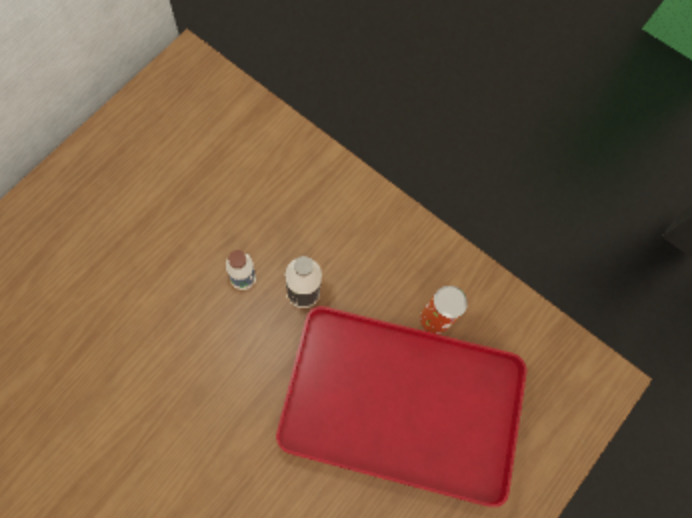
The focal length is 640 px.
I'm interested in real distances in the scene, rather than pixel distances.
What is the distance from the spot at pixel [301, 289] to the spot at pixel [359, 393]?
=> 21.5 cm
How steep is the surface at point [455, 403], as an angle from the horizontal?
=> 0 degrees
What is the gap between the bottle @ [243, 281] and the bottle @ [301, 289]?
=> 6.1 cm
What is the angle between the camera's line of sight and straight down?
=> 19 degrees
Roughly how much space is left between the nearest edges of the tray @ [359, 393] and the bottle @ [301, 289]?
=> 1.2 cm
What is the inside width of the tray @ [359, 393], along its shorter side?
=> 24.4 cm
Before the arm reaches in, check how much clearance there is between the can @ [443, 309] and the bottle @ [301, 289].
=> 18.4 cm
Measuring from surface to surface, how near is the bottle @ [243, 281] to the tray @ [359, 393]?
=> 11.7 cm
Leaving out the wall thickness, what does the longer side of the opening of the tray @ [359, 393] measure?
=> 37.5 cm
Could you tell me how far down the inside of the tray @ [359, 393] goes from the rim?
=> 3.0 cm
